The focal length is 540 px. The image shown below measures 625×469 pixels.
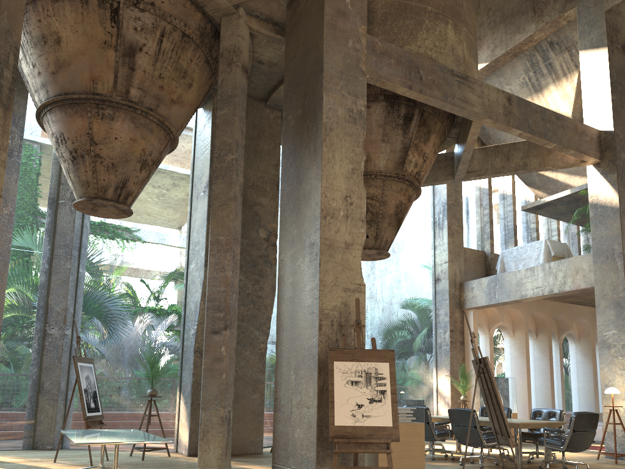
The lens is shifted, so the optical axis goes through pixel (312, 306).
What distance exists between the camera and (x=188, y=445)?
8.85 m

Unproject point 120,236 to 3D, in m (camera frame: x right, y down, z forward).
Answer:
(-15.10, -5.59, 42.19)

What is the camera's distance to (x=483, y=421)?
8684 mm

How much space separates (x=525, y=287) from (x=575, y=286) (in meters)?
1.28

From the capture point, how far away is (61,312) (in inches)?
381

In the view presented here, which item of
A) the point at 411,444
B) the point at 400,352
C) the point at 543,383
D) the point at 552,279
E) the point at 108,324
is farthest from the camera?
the point at 400,352

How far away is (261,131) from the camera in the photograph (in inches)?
390

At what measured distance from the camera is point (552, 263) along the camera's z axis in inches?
464

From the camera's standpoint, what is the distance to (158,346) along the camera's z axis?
4094 centimetres

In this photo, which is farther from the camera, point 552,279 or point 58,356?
point 552,279

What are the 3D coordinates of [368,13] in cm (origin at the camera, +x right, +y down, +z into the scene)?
(90, -474, 865)

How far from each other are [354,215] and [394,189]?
3.54m

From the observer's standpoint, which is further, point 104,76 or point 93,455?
point 93,455

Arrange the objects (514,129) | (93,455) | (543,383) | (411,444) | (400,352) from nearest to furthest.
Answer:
(411,444), (93,455), (514,129), (543,383), (400,352)

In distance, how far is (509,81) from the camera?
13.7 meters

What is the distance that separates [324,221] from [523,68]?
10055 millimetres

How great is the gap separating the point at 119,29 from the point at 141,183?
2.01m

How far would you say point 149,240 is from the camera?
1755 inches

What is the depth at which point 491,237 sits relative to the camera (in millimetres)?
14848

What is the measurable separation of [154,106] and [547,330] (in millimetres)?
12268

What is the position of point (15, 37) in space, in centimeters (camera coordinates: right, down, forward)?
(-341, -310, 617)

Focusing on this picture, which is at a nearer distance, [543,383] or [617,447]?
[617,447]

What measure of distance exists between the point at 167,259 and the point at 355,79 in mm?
18305
